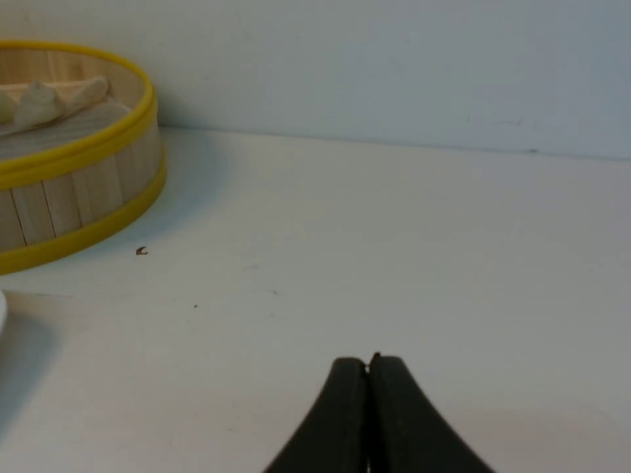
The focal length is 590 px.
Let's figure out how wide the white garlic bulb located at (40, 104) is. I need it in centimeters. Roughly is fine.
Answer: It measures about 3 cm.
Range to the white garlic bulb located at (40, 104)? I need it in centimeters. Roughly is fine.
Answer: About 46 cm.
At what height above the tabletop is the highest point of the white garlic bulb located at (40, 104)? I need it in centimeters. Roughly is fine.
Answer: It reaches 5 cm.
